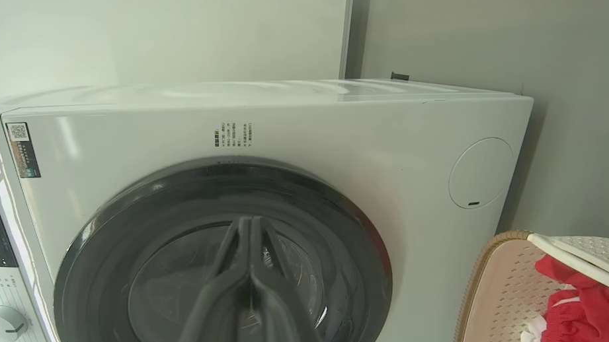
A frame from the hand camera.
sensor-to-pixel (43, 22) distance - 84.6 cm.
3D dist pixel (210, 36) to pixel (526, 324) - 95.8 cm.
foreground pick, pixel (210, 36) vs pixel (86, 287) - Pixel (86, 287).
real distance pixel (154, 257) to pixel (252, 179) - 18.3 cm.
estimated depth of pixel (526, 324) - 47.5 cm.
distance from pixel (43, 22) to pixel (28, 239) - 73.6 cm.
camera range to pixel (154, 257) - 43.3 cm.
estimated depth of pixel (28, 239) - 39.9 cm.
